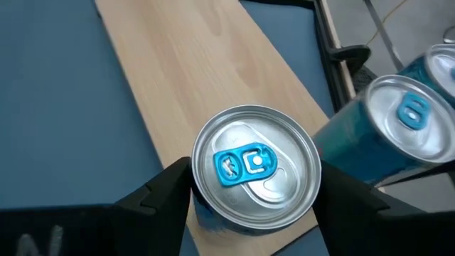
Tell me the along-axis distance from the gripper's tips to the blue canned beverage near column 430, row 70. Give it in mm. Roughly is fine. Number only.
48
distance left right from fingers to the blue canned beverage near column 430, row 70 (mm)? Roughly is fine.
112 right
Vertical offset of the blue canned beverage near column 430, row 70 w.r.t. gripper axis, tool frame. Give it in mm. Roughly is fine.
40 up
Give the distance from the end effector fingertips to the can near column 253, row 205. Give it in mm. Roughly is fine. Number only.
21
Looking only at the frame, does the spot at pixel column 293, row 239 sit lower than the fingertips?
yes
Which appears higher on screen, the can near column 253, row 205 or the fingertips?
the fingertips
